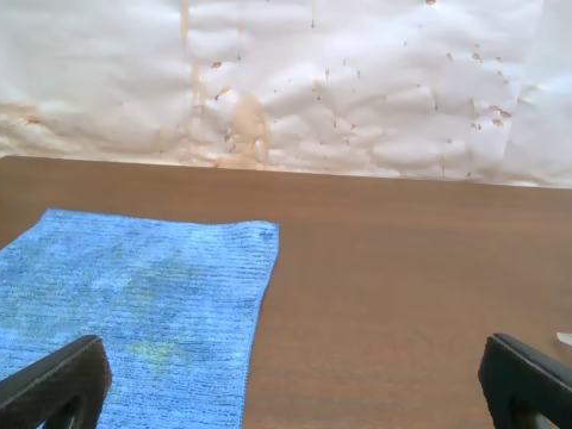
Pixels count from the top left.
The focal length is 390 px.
- I'm checking: point (93, 367) further than 4.6 centimetres from the camera?
- Yes
- How far is point (93, 367) away from point (559, 217)? Answer in centimetres. No need to be exact.
- 59 centimetres
- Is point (123, 397) nearer the camera than point (410, 280) is?
- Yes
- Which of point (555, 373) or point (559, 217) is the shorter distance from the camera?
- Point (555, 373)
- Is the distance from the camera to point (64, 24) smaller than the distance from the camera to point (384, 243)?
- No
- So how far is point (123, 397) from point (64, 24)? Answer in centimetres. No need to be exact.
- 54 centimetres
- Measure the straight-line distance from point (555, 373) to point (384, 243). Answer in centimetres. No need to be exact.
- 39 centimetres
